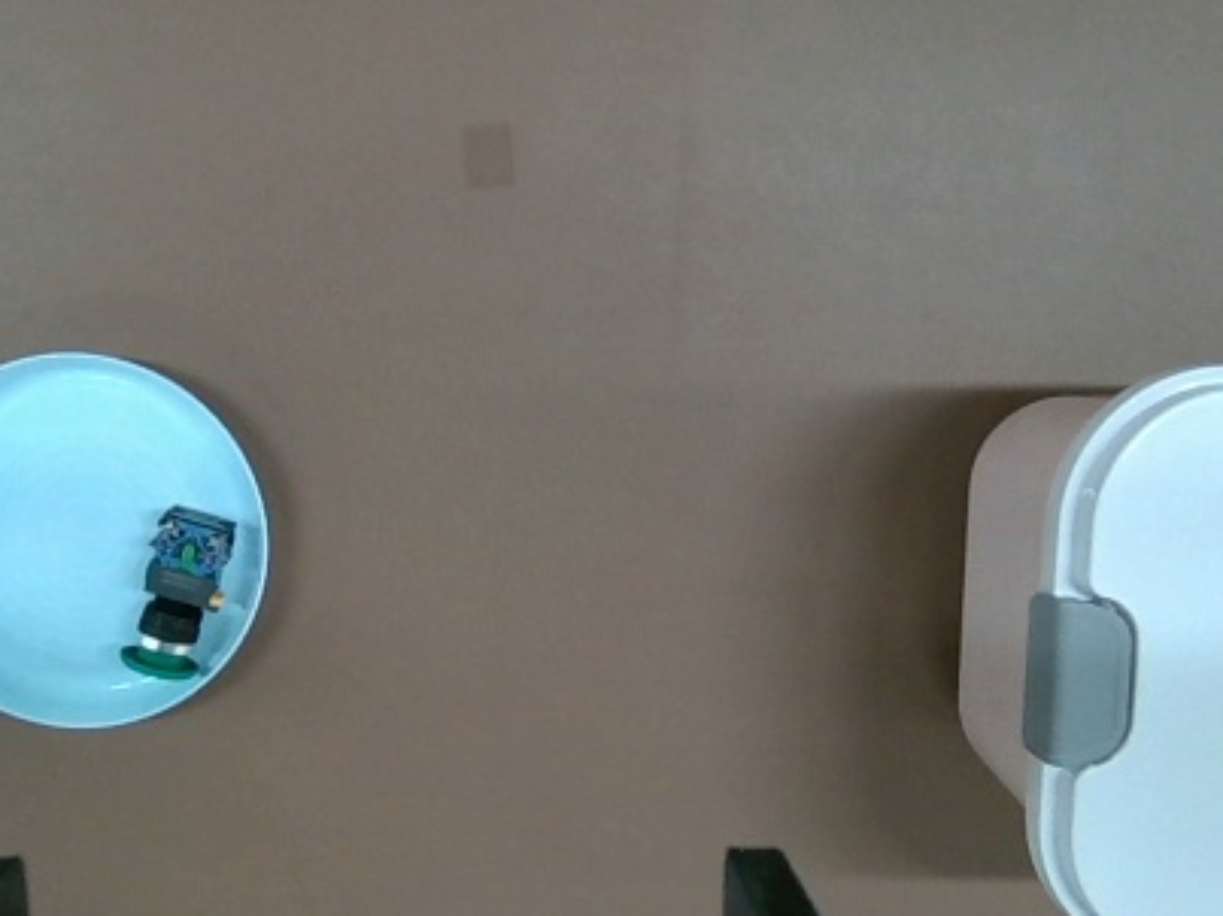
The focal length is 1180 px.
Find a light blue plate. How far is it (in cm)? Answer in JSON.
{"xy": [34, 483], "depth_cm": 57.4}
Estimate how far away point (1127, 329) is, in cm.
57.5
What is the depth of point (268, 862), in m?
0.599
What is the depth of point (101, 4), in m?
0.554
